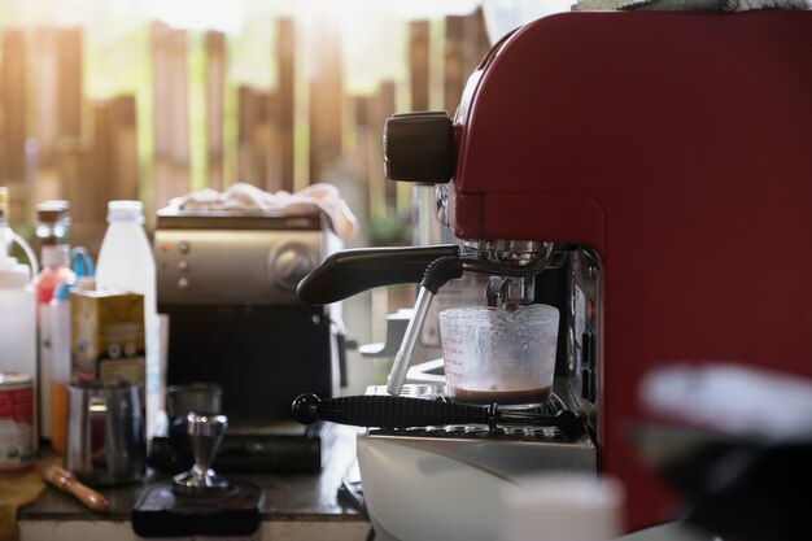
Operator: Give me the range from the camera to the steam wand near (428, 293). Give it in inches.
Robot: Approx. 49.2 in
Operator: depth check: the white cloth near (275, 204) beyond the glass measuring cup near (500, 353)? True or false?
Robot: True
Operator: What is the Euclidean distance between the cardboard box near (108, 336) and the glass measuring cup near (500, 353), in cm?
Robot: Approx. 55.8 cm
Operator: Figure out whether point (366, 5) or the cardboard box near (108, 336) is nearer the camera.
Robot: The cardboard box near (108, 336)
